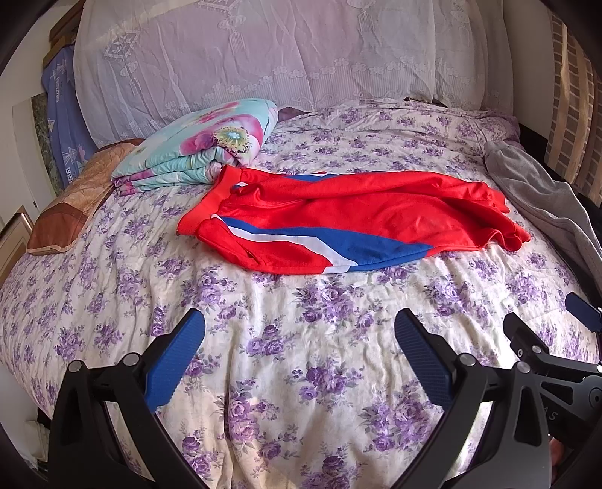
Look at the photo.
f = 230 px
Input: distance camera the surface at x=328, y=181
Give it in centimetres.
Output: 39.3 cm
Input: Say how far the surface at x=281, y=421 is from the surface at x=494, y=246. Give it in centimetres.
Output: 40.4 cm
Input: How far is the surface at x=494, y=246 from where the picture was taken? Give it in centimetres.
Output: 29.3 cm
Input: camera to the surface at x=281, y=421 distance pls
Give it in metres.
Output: 0.163 m
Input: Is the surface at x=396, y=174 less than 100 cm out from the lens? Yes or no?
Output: yes
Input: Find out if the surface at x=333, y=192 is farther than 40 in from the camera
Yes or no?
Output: no
